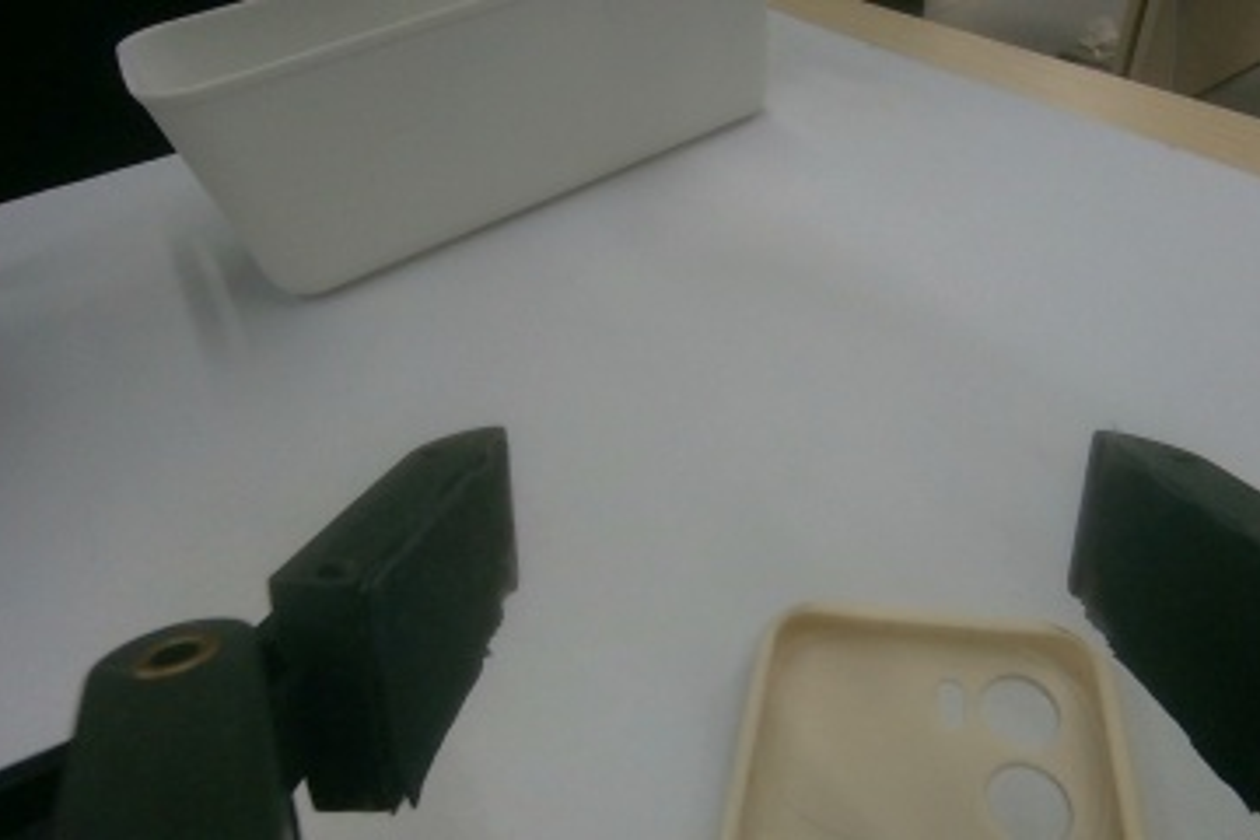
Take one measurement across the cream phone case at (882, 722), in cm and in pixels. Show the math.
True span: about 8.3 cm
Opposite edges: (743, 722), (1118, 722)
Span in the image = 1118 - 743 = 375 px
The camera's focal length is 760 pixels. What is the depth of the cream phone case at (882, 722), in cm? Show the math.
Distance = focal length * true span / span in the image = 760 * 8.3 / 375 = 16.8 cm
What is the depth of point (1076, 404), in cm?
24.2
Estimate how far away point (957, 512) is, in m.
0.218
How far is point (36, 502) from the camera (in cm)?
25.7
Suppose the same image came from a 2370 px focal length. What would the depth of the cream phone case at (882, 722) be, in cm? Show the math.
Distance = focal length * true span / span in the image = 2370 * 8.3 / 375 = 52.5 cm
